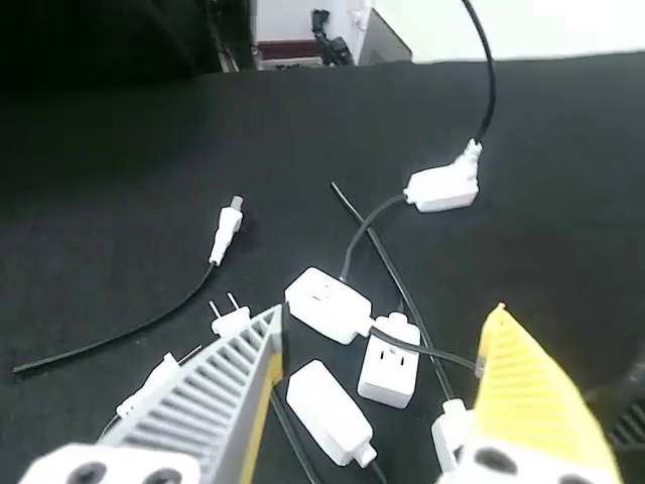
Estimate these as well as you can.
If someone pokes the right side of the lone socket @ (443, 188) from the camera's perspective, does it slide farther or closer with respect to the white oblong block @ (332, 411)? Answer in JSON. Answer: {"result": "closer"}
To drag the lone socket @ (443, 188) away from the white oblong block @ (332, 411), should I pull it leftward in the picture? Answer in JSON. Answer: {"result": "no"}
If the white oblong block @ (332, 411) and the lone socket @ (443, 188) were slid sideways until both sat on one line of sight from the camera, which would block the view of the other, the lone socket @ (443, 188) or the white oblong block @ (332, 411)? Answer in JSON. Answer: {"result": "the white oblong block"}
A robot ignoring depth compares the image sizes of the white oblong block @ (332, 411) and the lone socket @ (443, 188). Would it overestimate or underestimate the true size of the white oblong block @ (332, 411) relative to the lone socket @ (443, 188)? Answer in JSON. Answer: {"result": "overestimate"}
